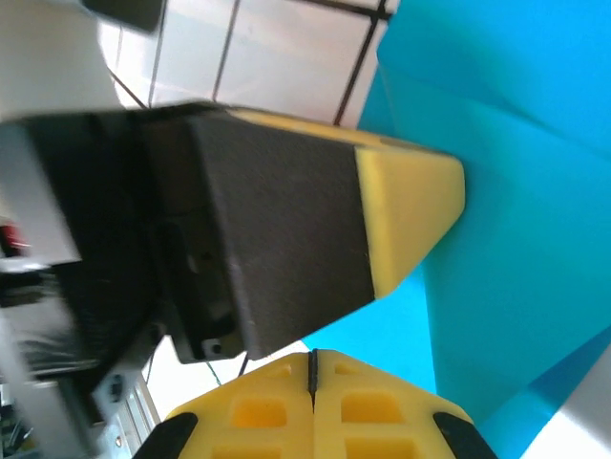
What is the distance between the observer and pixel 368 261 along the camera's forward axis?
0.084 metres

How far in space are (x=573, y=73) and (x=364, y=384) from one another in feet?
0.281

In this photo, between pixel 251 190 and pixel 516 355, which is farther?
pixel 516 355

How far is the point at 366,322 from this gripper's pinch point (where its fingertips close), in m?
0.049

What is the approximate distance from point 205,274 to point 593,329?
0.092 meters

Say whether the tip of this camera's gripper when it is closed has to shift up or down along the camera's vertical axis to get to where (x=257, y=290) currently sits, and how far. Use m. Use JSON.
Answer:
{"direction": "up", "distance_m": 0.022}

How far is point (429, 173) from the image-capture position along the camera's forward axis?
0.090 m

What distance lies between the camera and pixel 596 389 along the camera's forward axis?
8.6 cm

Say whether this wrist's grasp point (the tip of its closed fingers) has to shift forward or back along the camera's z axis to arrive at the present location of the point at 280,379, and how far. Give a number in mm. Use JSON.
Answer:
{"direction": "back", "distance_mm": 17}

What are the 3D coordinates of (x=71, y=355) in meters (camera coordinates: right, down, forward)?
(-0.042, 0.022, 0.067)

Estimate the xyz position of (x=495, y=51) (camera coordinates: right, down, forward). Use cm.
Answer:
(5.1, -4.9, 10.1)

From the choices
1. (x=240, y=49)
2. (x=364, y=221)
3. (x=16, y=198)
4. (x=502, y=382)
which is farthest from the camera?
(x=240, y=49)

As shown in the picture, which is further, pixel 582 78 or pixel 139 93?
pixel 139 93

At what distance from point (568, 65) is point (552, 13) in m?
0.014

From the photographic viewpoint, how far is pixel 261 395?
7.0cm

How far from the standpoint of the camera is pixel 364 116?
13.5 centimetres

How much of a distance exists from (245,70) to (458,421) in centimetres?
18.2

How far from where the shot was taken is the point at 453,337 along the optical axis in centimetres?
11.2

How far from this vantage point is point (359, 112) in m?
0.137

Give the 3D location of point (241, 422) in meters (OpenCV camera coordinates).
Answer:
(-0.012, 0.036, 0.071)

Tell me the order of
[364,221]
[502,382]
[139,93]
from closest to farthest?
[364,221] < [502,382] < [139,93]

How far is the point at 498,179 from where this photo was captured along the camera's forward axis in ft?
0.331

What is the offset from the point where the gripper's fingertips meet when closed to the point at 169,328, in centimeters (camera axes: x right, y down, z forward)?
(-3.7, -1.0, 0.4)

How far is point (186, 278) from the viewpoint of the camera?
0.308ft

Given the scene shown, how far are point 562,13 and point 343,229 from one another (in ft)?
0.243

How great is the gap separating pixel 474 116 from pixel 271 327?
0.260ft
